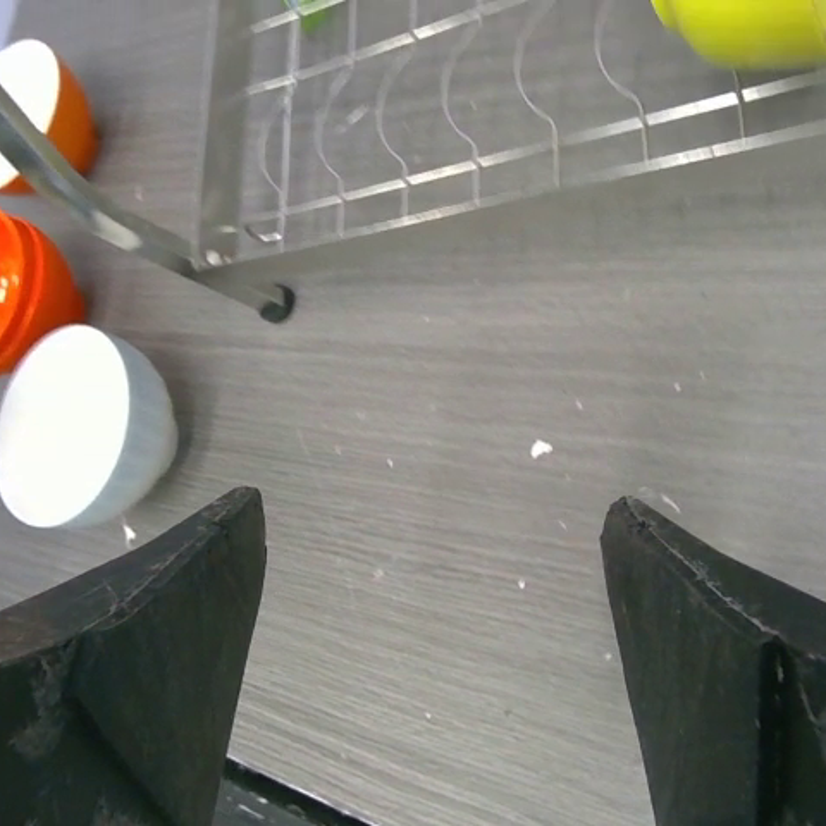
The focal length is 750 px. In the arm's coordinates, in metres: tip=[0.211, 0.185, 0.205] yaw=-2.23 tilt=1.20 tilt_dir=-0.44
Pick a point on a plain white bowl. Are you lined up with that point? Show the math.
Plain white bowl: pixel (83, 425)
Going straight down, the gripper lands at: (660, 570)
Offset right in the image ≈ -0.298 m
Offset up in the image ≈ 0.086 m
Image right, in the arm's axes = (cos(yaw), sin(yaw)) = (cos(-2.23), sin(-2.23)) = (-0.612, -0.790)
Image up, in the arm's axes = (-sin(yaw), cos(yaw)) = (0.790, -0.612)
Move = offset right * image right + offset up * image up = -0.298 * (-0.612, -0.790) + 0.086 * (0.790, -0.612) = (0.250, 0.183) m
Target = tip + move = (0.211, 0.185) + (0.250, 0.183) = (0.461, 0.368) m
Length of the move = sqrt(0.250^2 + 0.183^2) = 0.310 m
Lined up (within 0.02 m)? 0.310 >= 0.02, so no
